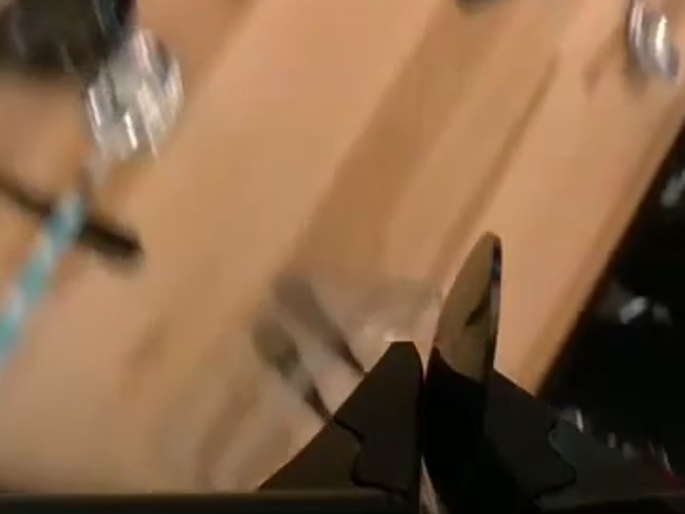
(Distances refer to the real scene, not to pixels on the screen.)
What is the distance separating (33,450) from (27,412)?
0.069ft

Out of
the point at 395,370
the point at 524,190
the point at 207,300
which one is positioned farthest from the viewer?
the point at 524,190

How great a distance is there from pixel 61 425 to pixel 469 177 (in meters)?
0.275

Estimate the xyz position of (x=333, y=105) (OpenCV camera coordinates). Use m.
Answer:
(-0.005, -0.084, 0.344)

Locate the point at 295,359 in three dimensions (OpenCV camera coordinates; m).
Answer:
(-0.028, 0.061, 0.367)

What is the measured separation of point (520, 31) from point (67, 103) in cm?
27.1

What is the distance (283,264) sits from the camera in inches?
13.83

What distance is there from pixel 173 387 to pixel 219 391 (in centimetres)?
2.6

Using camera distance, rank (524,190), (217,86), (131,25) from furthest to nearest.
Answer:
1. (524,190)
2. (217,86)
3. (131,25)

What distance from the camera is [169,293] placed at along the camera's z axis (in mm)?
326

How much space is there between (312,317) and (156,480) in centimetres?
12.5

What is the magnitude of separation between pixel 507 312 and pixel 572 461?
1.267ft

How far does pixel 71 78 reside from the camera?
0.285 m

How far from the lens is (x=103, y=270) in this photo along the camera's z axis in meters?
0.309

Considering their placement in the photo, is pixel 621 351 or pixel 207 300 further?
pixel 621 351

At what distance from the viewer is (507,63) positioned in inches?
15.34

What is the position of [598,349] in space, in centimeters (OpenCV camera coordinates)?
(20.7, 7.5, 48.6)

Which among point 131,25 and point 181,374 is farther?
point 181,374

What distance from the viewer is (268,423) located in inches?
14.51

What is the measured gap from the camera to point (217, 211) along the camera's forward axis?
32.8cm

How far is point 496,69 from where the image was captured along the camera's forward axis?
1.269 feet

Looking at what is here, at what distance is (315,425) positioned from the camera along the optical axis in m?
0.384
